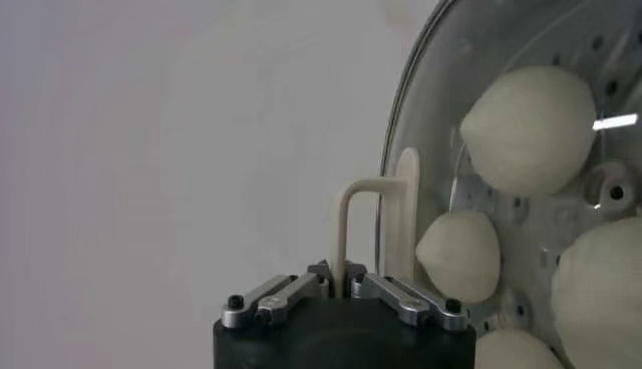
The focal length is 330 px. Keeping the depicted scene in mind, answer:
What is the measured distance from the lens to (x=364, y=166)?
533 millimetres

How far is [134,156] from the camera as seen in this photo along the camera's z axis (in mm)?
528

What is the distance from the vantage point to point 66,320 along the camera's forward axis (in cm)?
52.5

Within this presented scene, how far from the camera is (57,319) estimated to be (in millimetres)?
525

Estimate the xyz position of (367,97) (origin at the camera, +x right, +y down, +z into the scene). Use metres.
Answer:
(0.071, -0.138, 0.517)

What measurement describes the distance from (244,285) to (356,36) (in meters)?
0.431

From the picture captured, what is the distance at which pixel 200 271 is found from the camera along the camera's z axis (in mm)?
527

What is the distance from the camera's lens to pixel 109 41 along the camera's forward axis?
0.517 meters

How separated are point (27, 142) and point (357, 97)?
0.534 metres

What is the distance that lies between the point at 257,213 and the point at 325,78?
0.779ft

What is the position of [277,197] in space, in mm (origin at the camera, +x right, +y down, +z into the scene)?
(-73, 18, 531)

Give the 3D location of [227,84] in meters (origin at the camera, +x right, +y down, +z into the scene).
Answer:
(-0.149, -0.158, 0.514)

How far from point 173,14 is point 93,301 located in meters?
0.475

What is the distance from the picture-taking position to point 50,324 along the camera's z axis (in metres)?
0.525

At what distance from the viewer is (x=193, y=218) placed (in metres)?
0.528

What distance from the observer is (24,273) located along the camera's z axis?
0.524 m

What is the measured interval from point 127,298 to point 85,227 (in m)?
0.134

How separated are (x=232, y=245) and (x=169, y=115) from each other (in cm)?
22.9
